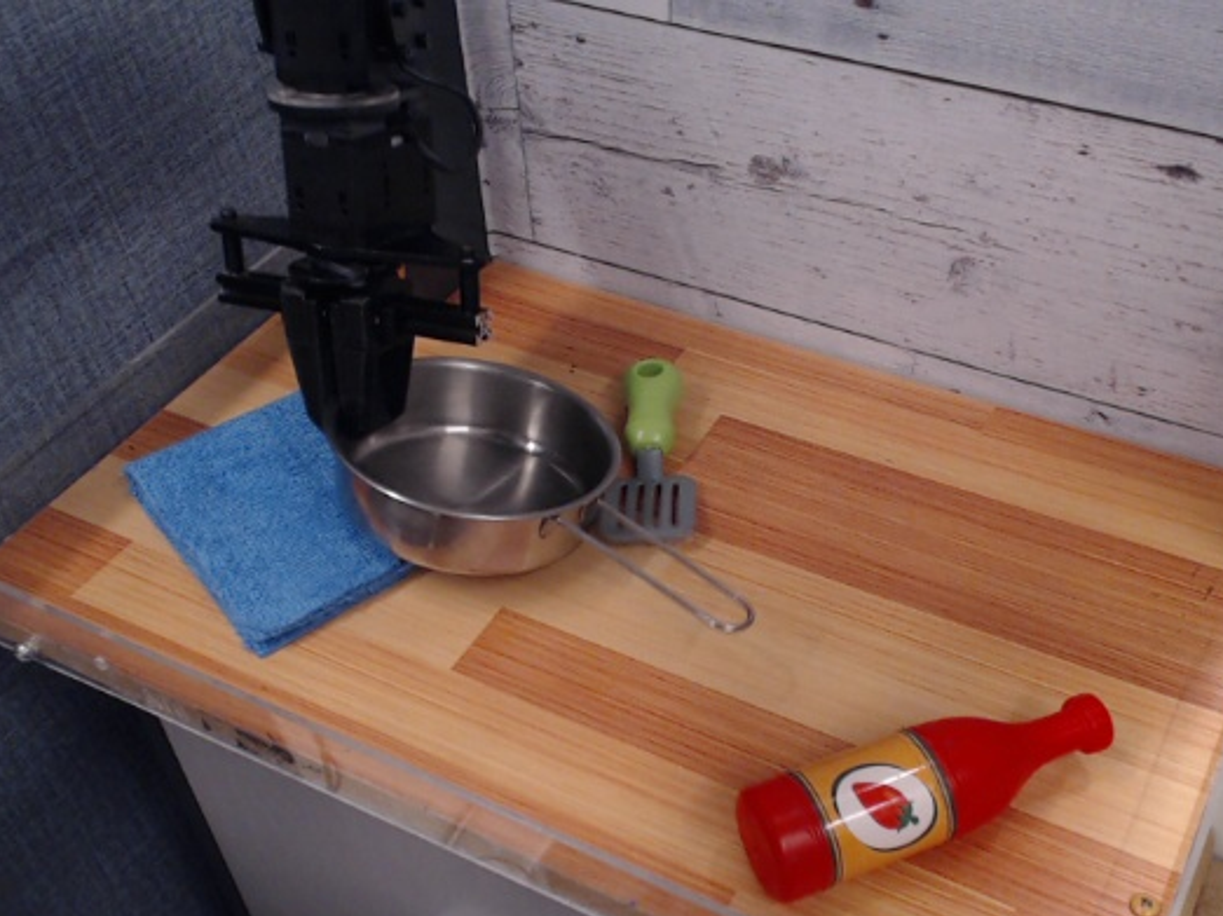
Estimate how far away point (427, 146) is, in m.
0.478
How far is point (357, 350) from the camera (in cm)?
46.7
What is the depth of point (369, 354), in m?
0.466
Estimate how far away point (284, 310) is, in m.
0.472
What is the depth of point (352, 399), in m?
0.477
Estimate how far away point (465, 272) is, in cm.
45.3
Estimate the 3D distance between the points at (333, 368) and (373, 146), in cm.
7.9
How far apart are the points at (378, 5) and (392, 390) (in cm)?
12.5
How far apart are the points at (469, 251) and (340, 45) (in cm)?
7.2
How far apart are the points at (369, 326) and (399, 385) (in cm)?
3.7
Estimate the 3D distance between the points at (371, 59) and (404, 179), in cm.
4.2
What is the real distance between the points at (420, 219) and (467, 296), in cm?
4.5
